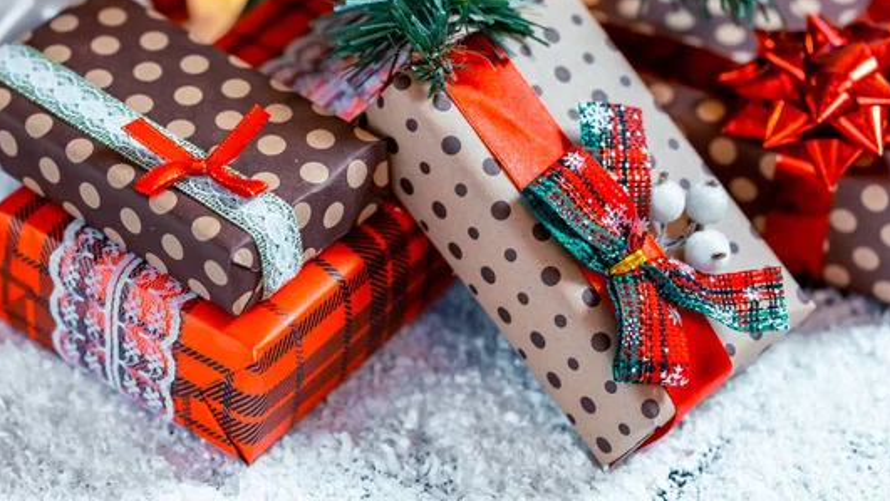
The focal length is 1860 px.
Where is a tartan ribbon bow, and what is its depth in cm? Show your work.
Location: (634, 257)
Edges: (570, 149), (688, 377)
Apparent span = sqrt((688 - 570)^2 + (377 - 149)^2) = 257 px
Physical span ≈ 9.2 cm
Depth = focal length * physical span / apparent span = 1860 * 9.2 / 257 = 66.6 cm
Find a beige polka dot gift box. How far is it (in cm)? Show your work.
Location: (535, 255)
Edges: (465, 74), (703, 396)
Apparent span = sqrt((703 - 465)^2 + (396 - 74)^2) = 400 px
Physical span ≈ 14.6 cm
Depth = focal length * physical span / apparent span = 1860 * 14.6 / 400 = 67.9 cm
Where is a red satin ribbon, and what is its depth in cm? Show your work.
Location: (528, 160)
Edges: (471, 46), (709, 391)
Apparent span = sqrt((709 - 471)^2 + (391 - 46)^2) = 419 px
Physical span ≈ 15.4 cm
Depth = focal length * physical span / apparent span = 1860 * 15.4 / 419 = 68.4 cm
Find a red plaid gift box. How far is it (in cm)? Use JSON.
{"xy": [193, 330], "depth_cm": 67.0}
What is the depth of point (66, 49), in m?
0.725
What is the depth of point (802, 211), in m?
0.744
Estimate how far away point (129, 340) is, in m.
0.693
